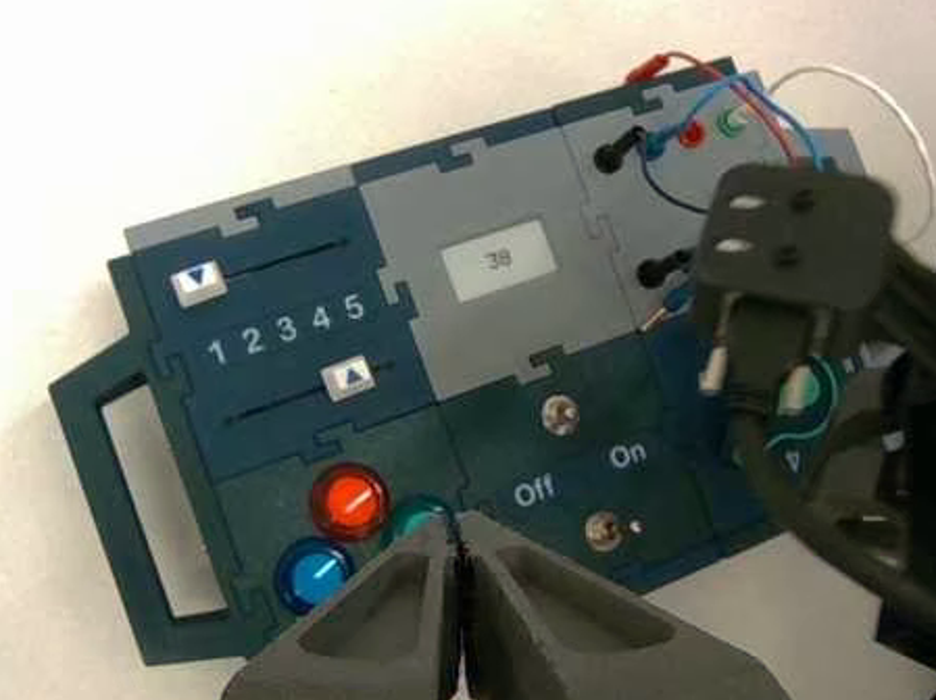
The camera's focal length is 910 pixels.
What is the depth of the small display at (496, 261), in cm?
42.0
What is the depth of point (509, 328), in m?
0.40
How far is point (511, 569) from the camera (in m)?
0.11
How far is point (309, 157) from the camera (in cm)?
47.5
